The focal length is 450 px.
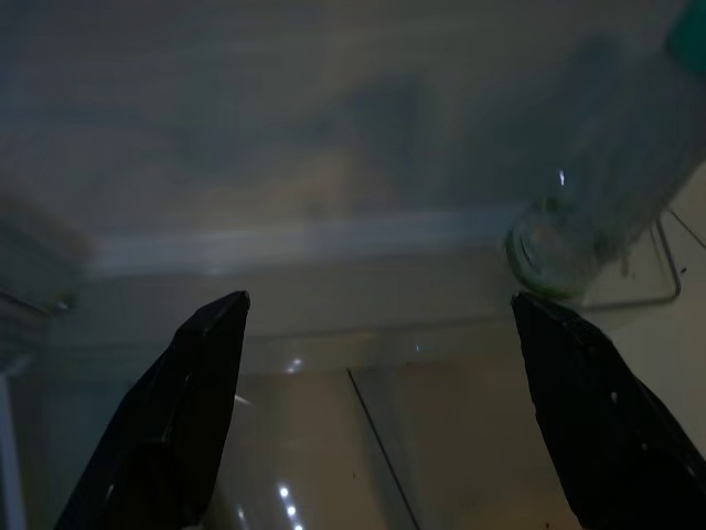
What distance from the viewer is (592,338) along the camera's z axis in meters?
0.083

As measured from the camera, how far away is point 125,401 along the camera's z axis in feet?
0.235

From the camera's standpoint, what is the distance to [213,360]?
0.085m

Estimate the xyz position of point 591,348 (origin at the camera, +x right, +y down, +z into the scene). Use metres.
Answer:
(0.042, 0.015, 0.080)

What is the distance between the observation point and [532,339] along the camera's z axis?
0.099 m

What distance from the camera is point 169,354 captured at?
0.080 m

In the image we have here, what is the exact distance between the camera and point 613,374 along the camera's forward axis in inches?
2.97

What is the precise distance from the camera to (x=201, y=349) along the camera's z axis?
0.081 metres

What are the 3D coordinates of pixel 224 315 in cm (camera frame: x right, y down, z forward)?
(-2.8, 1.1, 9.5)

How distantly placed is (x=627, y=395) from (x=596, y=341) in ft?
0.040

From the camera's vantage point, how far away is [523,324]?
0.341ft

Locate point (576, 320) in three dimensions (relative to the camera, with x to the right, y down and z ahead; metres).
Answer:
(0.043, 0.011, 0.088)

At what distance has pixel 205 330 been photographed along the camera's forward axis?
0.278ft
